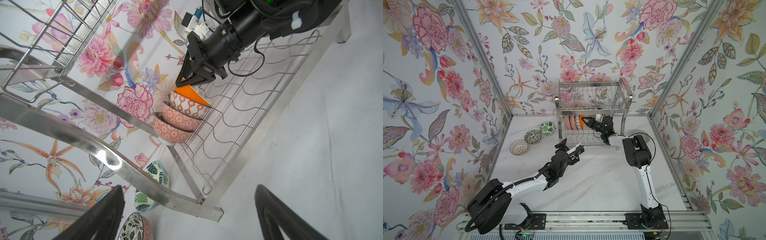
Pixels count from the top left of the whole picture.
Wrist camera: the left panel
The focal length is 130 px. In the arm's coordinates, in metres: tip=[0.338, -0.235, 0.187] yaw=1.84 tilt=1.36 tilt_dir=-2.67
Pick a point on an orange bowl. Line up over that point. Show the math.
Orange bowl: pixel (192, 93)
Where the gripper would land: (277, 229)
Offset right in the picture: about -0.045 m
Offset up in the picture: about 0.220 m
Picture right, in the arm's axes = (cos(yaw), sin(yaw)) = (cos(1.84), sin(1.84)) = (-0.266, 0.964)
Picture up, in the arm's axes = (-sin(yaw), cos(yaw)) = (-0.964, -0.266)
Move = offset right * picture right + offset up * picture up = -0.045 * (-0.266, 0.964) + 0.220 * (-0.964, -0.266) = (-0.200, -0.102) m
New position = tip + move = (0.338, -0.235) + (-0.200, -0.102) = (0.138, -0.337) m
Distance to move = sqrt((-0.200)^2 + (-0.102)^2) = 0.225 m
Lined up already (within 0.02 m)? 0.225 >= 0.02, so no
